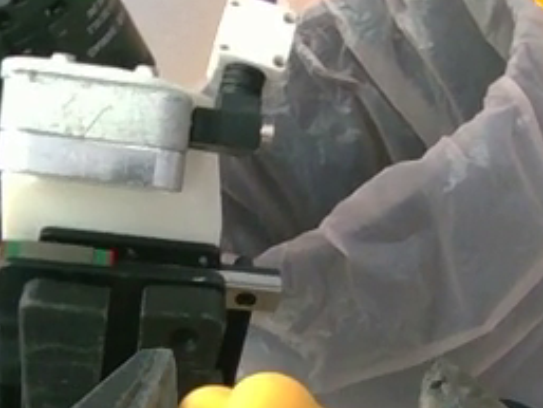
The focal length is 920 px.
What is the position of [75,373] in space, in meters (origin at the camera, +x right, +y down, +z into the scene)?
(-0.052, 0.046, 0.246)

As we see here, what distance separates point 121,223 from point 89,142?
4.0 cm

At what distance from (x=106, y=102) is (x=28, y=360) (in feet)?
0.25

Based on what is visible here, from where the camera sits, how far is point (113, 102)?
0.21 metres

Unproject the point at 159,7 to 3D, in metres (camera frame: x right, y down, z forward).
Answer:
(-0.107, -0.188, 0.902)

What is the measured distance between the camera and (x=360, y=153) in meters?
0.56

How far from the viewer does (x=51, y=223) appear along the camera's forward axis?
0.25 metres

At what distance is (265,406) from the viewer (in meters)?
0.12

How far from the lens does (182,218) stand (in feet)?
0.81

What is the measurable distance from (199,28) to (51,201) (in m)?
0.70

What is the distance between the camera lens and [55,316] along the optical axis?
23.8cm

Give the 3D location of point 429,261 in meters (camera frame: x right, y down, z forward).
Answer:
(0.066, 0.024, 0.373)

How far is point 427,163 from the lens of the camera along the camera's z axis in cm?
36.2

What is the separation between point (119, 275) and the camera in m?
0.24

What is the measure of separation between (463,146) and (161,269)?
0.543 ft

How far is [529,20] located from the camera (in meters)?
0.41
